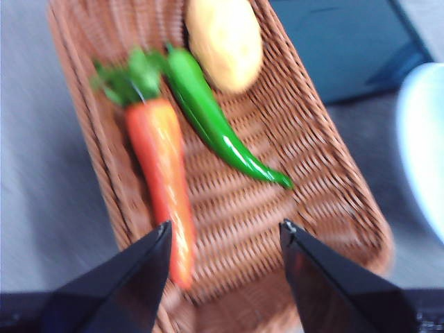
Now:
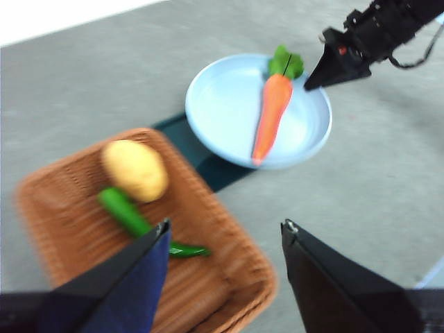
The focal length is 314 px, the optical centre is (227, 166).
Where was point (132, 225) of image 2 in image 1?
[207, 113]
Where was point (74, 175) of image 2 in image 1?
[136, 13]
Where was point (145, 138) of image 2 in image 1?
out of view
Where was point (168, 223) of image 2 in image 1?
on the gripper
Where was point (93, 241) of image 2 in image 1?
hidden
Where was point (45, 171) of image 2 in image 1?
out of view
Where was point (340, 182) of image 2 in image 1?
out of view
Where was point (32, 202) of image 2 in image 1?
[75, 27]
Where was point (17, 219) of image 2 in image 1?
[38, 49]
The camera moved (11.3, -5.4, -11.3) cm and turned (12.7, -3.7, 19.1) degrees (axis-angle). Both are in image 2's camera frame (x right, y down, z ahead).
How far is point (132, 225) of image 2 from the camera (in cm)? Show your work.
Match in image 1: (207, 113)
Lens distortion: small
Without the rotation = (207, 113) rotated by (-12.7, 3.7, -19.1) degrees = (223, 188)
Disparity in x = 223 − 132 = 91 px
Pixels from centre = 223 − 227 = -4 px
Depth = (focal length × move right − pixels from centre × move ahead) ÷ disparity = (314 × 11.3 − (-4) × (-11.3)) ÷ 91 = (3548.2 − 45.2) ÷ 91 = 3503 ÷ 91 = 38.5 cm
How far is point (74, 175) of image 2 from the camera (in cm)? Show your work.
Match in image 1: (136, 13)
Lens distortion: small
Without the rotation = (136, 13) rotated by (-12.7, 3.7, -19.1) degrees = (132, 124)
Disparity in x = 132 − 74 = 58 px
Pixels from centre = 132 − 227 = -95 px
Depth = (focal length × move right − pixels from centre × move ahead) ÷ disparity = (314 × 11.3 − (-95) × (-11.3)) ÷ 58 = (3548.2 − 1073.5) ÷ 58 = 2474.7 ÷ 58 = 42.7 cm
